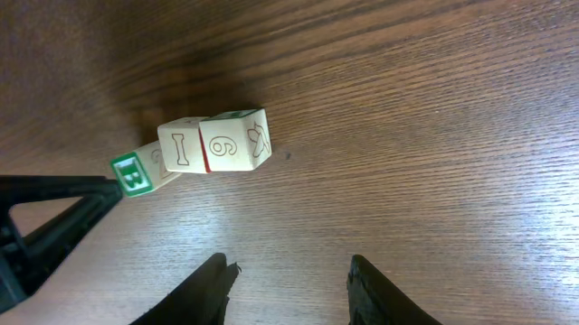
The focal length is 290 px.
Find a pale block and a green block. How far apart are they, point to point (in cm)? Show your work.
Pale block: at (233, 131), depth ~ 16.0 cm
Green block: at (133, 179), depth ~ 19.0 cm
Offset in the image plane ~ 7.6 cm
Depth offset = 19.0 - 16.0 = 3.0 cm
Distance = sqrt(offset in the image plane**2 + depth offset**2) = sqrt(7.6**2 + 3.0**2) = 8.2 cm
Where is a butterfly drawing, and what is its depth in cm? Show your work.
Position in the image: (256, 134)
Opposite edges: (254, 122), (261, 152)
Size in pixels = sqrt((261 - 254)**2 + (152 - 122)**2) = 31 px
Physical size ~ 1.8 cm
Depth = focal length * physical size / size in pixels = 290 * 1.8 / 31 = 16.8 cm
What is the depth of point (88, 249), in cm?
30.7
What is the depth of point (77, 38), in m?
0.21
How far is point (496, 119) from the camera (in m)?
0.14
